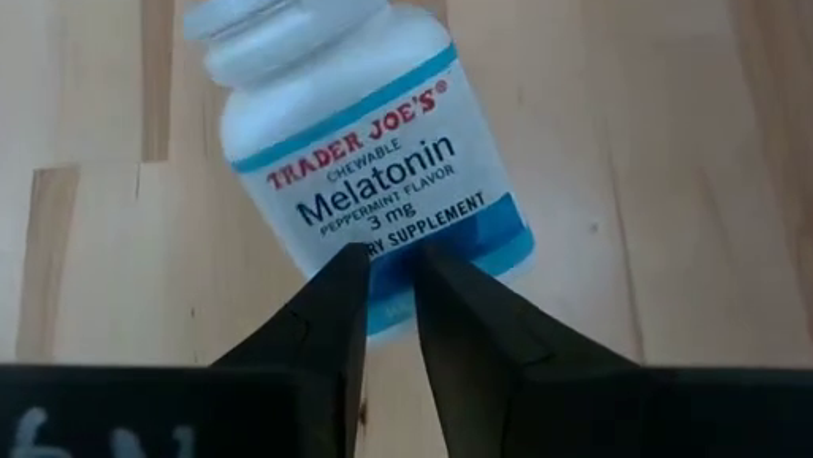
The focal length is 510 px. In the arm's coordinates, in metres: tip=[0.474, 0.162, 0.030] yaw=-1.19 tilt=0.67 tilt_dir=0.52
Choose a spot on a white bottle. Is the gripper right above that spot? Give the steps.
White bottle: at (362, 151)
Spot straight below the gripper: (396, 263)
Offset right in the image ≈ -0.007 m
Offset up in the image ≈ 0.020 m
Image right, in the arm's axes = (cos(yaw), sin(yaw)) = (cos(-1.19), sin(-1.19)) = (0.372, -0.928)
Image up, in the arm's axes = (-sin(yaw), cos(yaw)) = (0.928, 0.372)
Move = offset right · image right + offset up · image up = -0.007 · (0.372, -0.928) + 0.020 · (0.928, 0.372) = (0.016, 0.014) m
New position = tip + move = (0.474, 0.162) + (0.016, 0.014) = (0.490, 0.176) m
Length of the move = √(0.016² + 0.014²) = 0.021 m
Lined up (within 0.02 m)? 0.021 ≥ 0.02, so no
